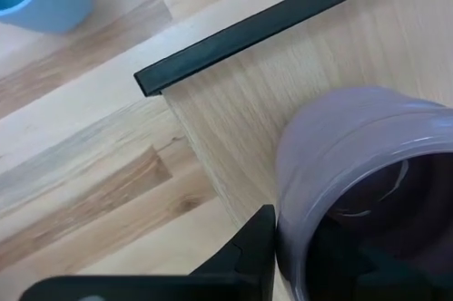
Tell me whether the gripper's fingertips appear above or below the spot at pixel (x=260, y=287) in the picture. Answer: The gripper's fingertips appear above the spot at pixel (x=260, y=287) in the picture.
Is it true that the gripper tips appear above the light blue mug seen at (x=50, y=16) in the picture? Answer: No.
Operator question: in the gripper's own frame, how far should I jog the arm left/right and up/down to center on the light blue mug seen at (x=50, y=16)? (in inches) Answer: Shift 6.6 inches left and 3.4 inches up.
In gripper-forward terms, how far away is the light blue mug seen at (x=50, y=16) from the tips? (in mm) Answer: 147 millimeters.
